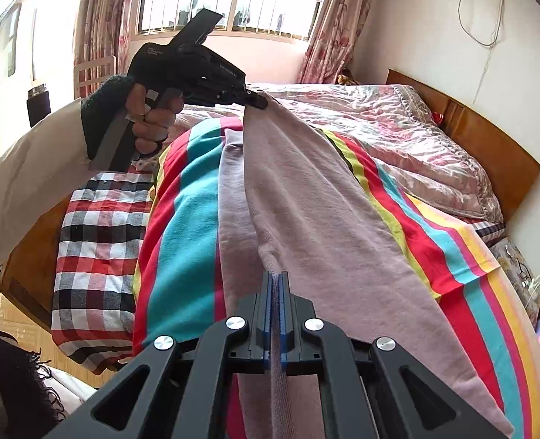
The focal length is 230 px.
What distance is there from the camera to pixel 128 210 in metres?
0.471

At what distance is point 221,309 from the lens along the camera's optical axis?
0.186 metres

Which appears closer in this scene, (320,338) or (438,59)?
(320,338)

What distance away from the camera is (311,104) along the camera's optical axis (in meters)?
1.238

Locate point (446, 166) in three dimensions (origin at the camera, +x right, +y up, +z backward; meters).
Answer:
(0.886, 0.274, -0.873)

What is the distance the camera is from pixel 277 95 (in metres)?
1.227

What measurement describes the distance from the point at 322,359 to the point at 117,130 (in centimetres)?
23.3

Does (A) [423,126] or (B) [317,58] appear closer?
(A) [423,126]

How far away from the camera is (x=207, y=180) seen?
30.9 cm

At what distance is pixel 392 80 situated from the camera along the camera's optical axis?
4.994 feet

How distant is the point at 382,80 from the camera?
1.691 m

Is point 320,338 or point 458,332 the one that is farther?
point 458,332

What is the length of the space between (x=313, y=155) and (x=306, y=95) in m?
1.204

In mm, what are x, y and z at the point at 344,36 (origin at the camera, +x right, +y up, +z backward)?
(655, 1654, -1467)

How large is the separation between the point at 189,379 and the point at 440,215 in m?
0.550

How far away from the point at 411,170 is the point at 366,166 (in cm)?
54.2

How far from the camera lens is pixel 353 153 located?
0.423m
